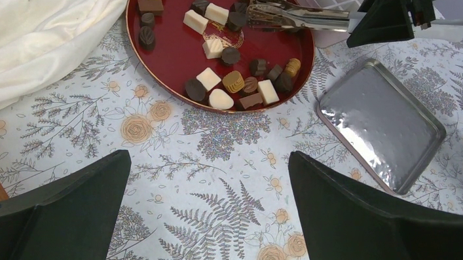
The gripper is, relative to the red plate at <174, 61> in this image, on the right.
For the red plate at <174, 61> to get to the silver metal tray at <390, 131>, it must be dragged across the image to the right.
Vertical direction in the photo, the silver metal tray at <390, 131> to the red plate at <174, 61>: up.
